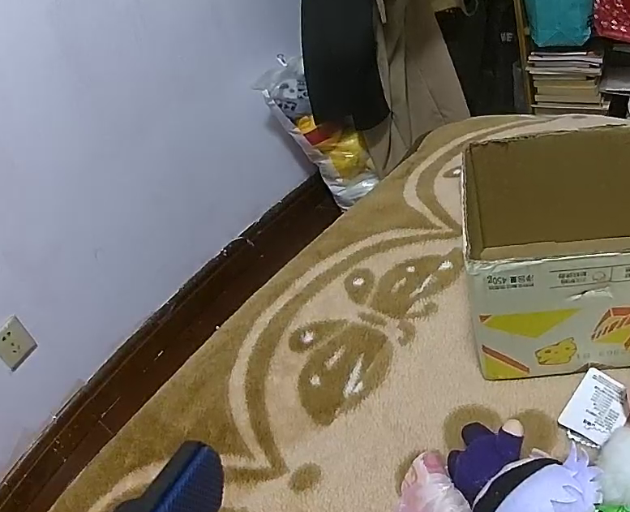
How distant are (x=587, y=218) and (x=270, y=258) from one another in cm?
112.1

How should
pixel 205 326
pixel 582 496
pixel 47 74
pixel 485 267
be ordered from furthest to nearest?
1. pixel 205 326
2. pixel 47 74
3. pixel 485 267
4. pixel 582 496

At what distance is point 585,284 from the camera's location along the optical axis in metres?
0.247

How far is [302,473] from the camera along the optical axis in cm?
31.2

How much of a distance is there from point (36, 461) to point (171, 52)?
0.989 meters

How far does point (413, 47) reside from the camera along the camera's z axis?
117.2 cm

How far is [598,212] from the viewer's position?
367 mm

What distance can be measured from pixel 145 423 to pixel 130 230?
808 millimetres

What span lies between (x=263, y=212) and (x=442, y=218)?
3.149 feet

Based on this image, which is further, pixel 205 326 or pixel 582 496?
pixel 205 326

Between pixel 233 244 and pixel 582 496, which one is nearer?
pixel 582 496

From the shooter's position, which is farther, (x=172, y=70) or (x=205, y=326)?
(x=205, y=326)

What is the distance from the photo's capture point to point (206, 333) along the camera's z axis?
51.47 inches

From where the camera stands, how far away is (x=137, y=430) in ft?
1.341

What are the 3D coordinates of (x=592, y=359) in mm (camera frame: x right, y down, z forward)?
(181, 68, 288)

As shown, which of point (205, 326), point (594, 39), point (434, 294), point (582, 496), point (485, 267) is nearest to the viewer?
point (582, 496)

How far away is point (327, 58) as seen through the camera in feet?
3.756

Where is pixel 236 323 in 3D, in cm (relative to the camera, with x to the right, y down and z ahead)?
(-7.9, 6.4, 48.9)

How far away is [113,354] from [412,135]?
37.45 inches

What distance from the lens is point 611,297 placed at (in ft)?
0.814

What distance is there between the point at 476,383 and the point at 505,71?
1.130 m

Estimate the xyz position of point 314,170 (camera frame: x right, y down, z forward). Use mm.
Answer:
(-8, -260, 1529)

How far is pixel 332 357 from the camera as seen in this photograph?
40.5cm
